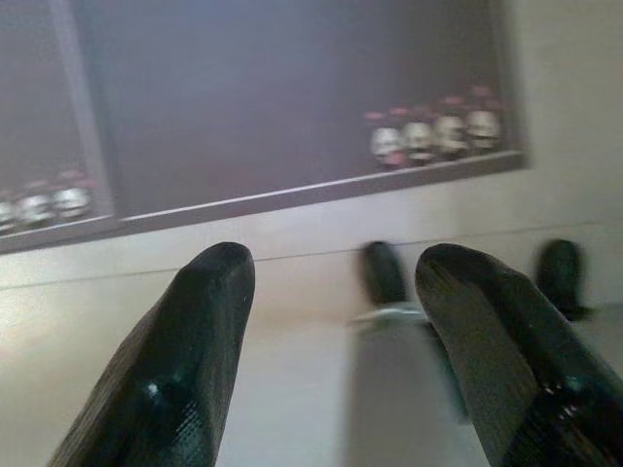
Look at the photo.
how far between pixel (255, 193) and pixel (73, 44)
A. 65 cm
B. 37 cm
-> B.
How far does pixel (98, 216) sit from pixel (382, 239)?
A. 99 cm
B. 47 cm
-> B.
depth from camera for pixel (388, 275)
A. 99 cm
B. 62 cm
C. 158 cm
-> B.
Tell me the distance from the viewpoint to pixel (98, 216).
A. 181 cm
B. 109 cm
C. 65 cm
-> C.
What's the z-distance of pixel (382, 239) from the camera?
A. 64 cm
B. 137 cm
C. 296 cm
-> A.
